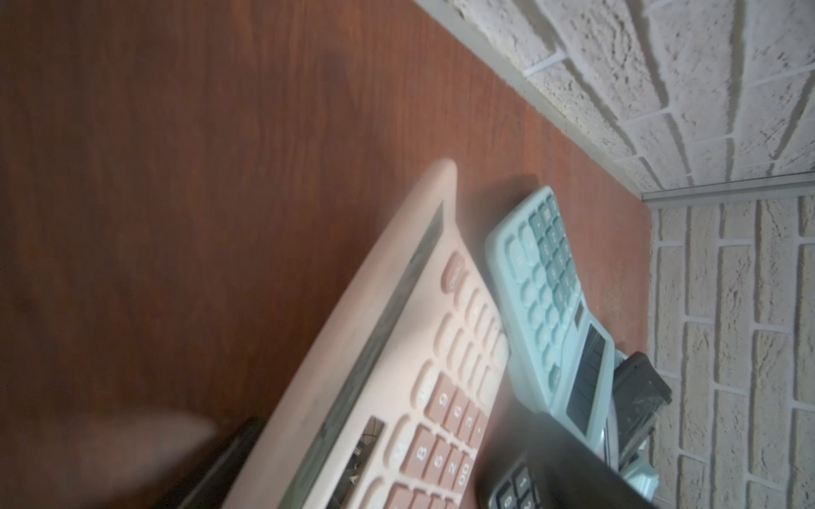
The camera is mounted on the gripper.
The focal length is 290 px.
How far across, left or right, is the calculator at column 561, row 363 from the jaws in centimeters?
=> 10.6 cm right
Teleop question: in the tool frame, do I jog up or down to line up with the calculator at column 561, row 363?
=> Down
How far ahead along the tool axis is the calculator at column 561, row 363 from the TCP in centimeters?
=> About 7.7 cm
